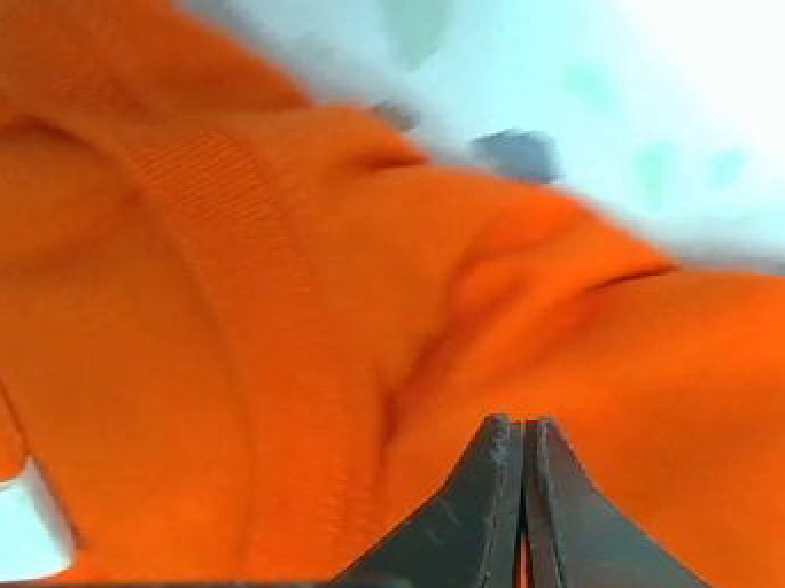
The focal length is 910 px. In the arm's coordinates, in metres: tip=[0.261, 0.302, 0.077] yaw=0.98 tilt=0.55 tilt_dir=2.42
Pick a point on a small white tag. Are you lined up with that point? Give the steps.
Small white tag: at (10, 524)
Spot straight below the gripper: (508, 349)
Error right in the picture ≈ -0.099 m
Error up in the picture ≈ -0.029 m
Picture right, in the arm's axes = (cos(yaw), sin(yaw)) = (cos(0.98), sin(0.98)) = (0.557, 0.830)
Picture up, in the arm's axes = (-sin(yaw), cos(yaw)) = (-0.830, 0.557)
Move = error right × picture right + error up × picture up = -0.099 × (0.557, 0.830) + (-0.029) × (-0.830, 0.557) = (-0.031, -0.098) m
New position = tip + move = (0.261, 0.302) + (-0.031, -0.098) = (0.230, 0.204) m
Length of the move = √((-0.031)² + (-0.098)²) = 0.103 m
Lined up (within 0.02 m)? 0.103 ≥ 0.02, so no
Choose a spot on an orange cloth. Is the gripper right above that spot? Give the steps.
Orange cloth: at (182, 283)
Spot straight below the gripper: (508, 349)
Error right in the picture ≈ -0.061 m
Error up in the picture ≈ 0.018 m
Picture right, in the arm's axes = (cos(yaw), sin(yaw)) = (cos(0.98), sin(0.98)) = (0.557, 0.830)
Picture up, in the arm's axes = (-sin(yaw), cos(yaw)) = (-0.830, 0.557)
Move = error right × picture right + error up × picture up = -0.061 × (0.557, 0.830) + 0.018 × (-0.830, 0.557) = (-0.049, -0.041) m
New position = tip + move = (0.261, 0.302) + (-0.049, -0.041) = (0.212, 0.261) m
Length of the move = √((-0.049)² + (-0.041)²) = 0.064 m
Lined up (within 0.02 m)? 0.064 ≥ 0.02, so no
